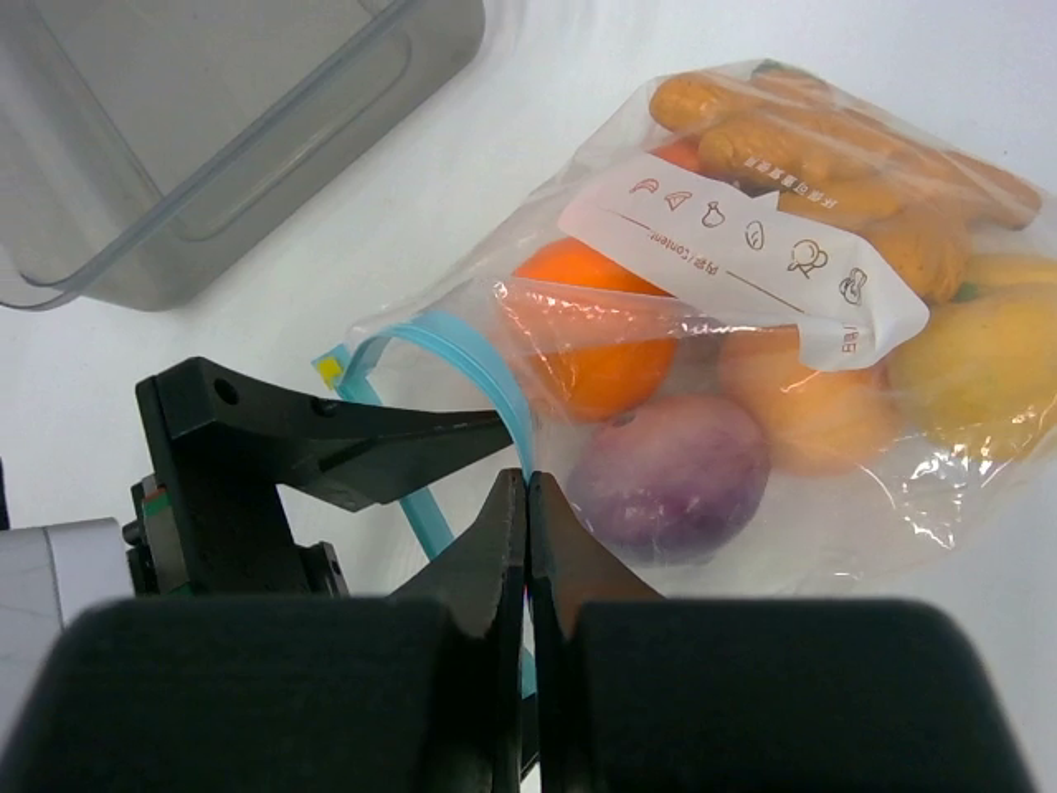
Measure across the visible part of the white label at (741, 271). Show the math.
True size ≈ 4.0 cm
Edges: (716, 320), (776, 207)
Apparent size = sqrt((776 - 716)^2 + (320 - 207)^2) = 128 px
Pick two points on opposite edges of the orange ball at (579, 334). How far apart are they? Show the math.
True size ≈ 5.8 cm
Edges: (517, 299), (662, 382)
Apparent size = sqrt((662 - 517)^2 + (382 - 299)^2) = 167 px
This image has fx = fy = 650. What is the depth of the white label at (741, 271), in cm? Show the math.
Depth = focal length * true size / apparent size = 650 * 4.0 / 128 = 20.3 cm
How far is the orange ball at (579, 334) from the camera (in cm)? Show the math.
Depth = focal length * true size / apparent size = 650 * 5.8 / 167 = 22.6 cm
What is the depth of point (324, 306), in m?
0.360
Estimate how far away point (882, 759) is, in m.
0.030
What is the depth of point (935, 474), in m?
0.236
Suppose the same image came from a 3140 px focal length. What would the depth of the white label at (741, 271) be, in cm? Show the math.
Depth = focal length * true size / apparent size = 3140 * 4.0 / 128 = 98.1 cm
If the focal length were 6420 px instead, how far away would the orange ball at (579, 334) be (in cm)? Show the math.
Depth = focal length * true size / apparent size = 6420 * 5.8 / 167 = 223.0 cm
